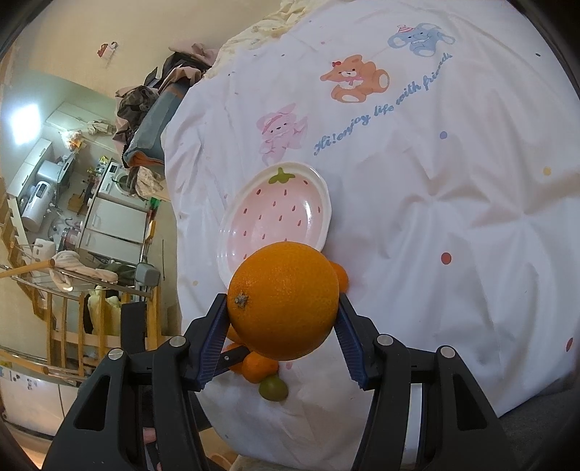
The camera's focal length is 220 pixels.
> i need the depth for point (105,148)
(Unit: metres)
Approximately 2.111 m.
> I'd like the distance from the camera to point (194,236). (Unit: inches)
I'd estimate 16.1 in.
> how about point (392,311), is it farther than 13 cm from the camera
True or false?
True.
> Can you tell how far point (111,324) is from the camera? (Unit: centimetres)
I'd estimate 130.7 cm.
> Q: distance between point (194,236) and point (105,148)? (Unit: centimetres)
Estimated: 305.0 cm.
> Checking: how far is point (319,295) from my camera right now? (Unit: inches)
It's about 3.7 in away.
